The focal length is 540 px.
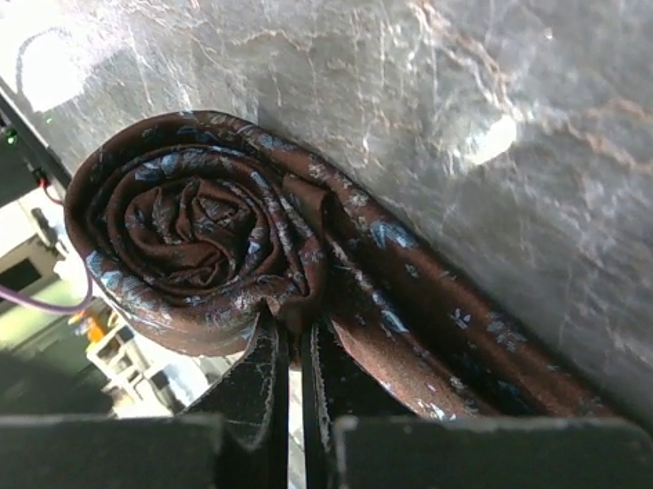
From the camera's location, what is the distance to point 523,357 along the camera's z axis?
10.3cm

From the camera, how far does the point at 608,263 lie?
0.263 ft

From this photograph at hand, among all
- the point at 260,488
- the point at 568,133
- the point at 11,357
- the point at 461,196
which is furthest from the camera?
the point at 11,357

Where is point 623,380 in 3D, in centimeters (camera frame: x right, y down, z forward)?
(5.0, 2.3, 9.2)

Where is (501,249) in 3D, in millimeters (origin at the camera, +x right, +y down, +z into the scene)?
(31, 1, 96)

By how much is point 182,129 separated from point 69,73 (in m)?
0.158

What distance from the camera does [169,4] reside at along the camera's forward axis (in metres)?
0.139

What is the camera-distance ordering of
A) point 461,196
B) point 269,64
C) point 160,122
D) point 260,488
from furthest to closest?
point 160,122
point 269,64
point 461,196
point 260,488

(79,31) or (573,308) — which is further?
(79,31)

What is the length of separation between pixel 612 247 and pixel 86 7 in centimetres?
18.8

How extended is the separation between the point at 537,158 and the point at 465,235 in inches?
1.01

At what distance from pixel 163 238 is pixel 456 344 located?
0.078 meters

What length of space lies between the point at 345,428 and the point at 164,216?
110 millimetres

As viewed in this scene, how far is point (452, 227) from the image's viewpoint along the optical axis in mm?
103

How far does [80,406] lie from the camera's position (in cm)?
18.3

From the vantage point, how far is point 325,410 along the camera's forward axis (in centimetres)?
7.9

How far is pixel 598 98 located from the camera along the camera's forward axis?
6.7 cm

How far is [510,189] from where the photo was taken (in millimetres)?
86

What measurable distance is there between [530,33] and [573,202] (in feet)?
0.082

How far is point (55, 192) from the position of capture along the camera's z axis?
50.3 cm

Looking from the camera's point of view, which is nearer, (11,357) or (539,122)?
(539,122)

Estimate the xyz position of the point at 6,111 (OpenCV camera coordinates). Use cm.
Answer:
(-30.4, -12.6, 49.6)
